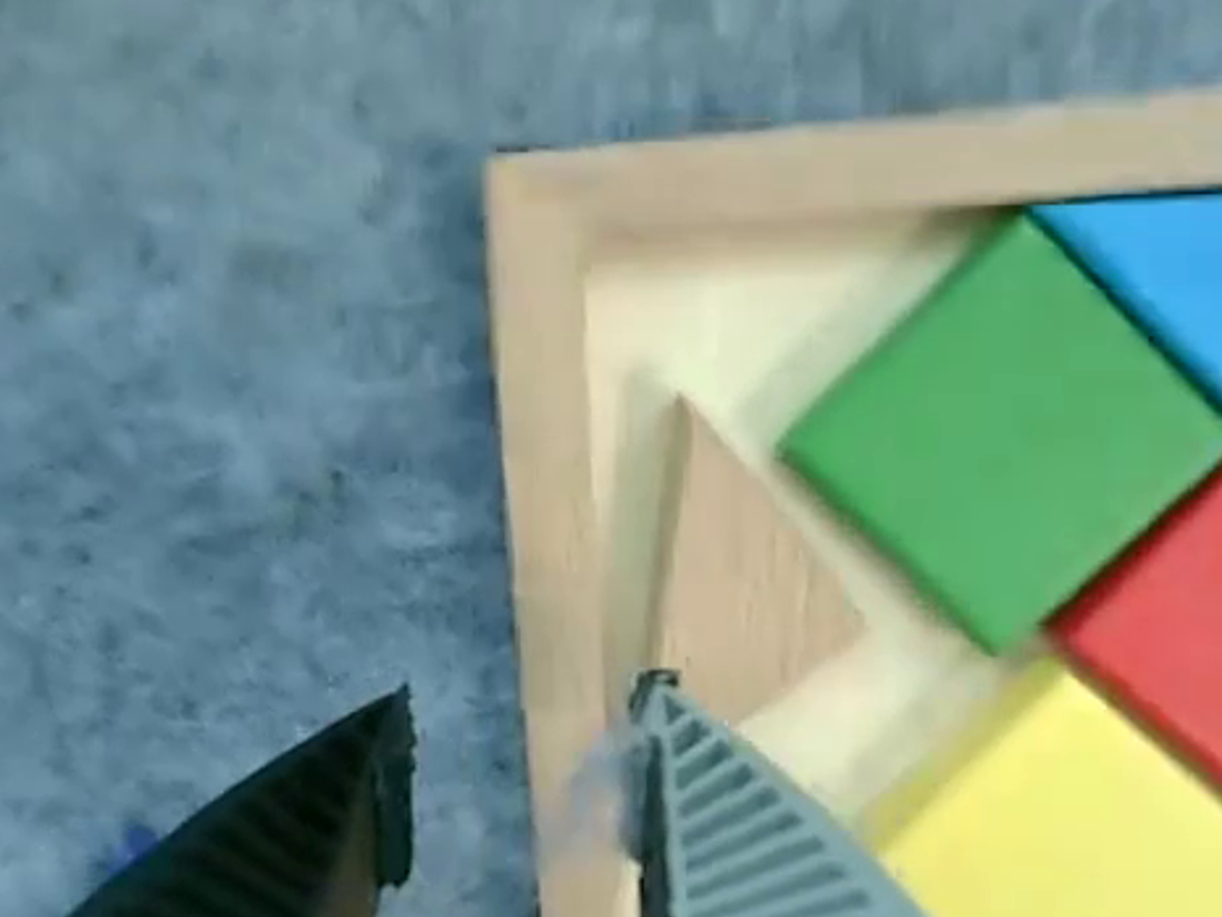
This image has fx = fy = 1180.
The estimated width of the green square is 3 centimeters.
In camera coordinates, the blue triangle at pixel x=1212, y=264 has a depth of 13 centimeters.
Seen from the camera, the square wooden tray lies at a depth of 14 centimeters.
